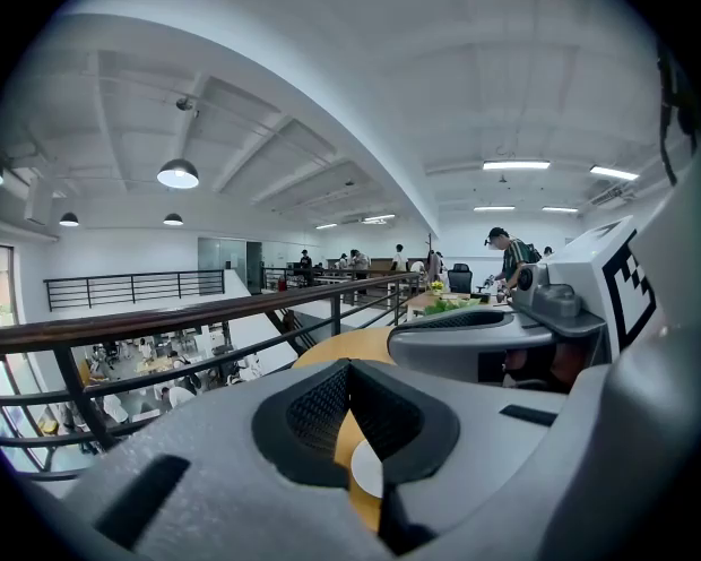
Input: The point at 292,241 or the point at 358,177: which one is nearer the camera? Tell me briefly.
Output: Looks like the point at 358,177.
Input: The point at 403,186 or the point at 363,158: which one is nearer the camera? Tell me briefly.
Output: Looks like the point at 363,158.
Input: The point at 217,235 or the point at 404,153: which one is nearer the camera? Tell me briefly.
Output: Looks like the point at 404,153.
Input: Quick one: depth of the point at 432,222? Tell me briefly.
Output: The point at 432,222 sits about 14.3 feet away.
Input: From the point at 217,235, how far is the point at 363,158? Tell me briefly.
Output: About 17.7 feet apart.
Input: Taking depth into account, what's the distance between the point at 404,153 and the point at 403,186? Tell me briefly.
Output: That's roughly 2.9 feet.
